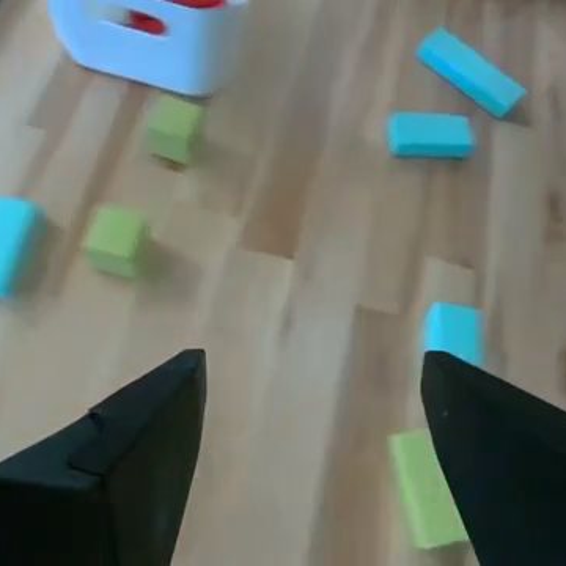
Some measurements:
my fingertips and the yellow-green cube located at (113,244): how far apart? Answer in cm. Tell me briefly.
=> That's about 21.3 cm.
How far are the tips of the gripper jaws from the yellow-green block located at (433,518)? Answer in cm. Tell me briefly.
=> 21.0 cm in a straight line.
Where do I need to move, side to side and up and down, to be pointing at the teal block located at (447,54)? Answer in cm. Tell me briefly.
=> Adjust 12.6 cm right and 9.3 cm up.
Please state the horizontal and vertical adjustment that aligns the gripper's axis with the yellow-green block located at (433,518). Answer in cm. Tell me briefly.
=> Shift 7.4 cm right and 15.6 cm down.
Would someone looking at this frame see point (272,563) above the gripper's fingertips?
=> No.
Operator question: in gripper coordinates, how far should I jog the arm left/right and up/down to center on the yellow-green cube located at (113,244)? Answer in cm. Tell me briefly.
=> The gripper should go 10.4 cm left and 2.1 cm down.
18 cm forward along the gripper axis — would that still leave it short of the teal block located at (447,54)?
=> Yes.
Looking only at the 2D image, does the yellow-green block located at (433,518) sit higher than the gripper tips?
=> No.
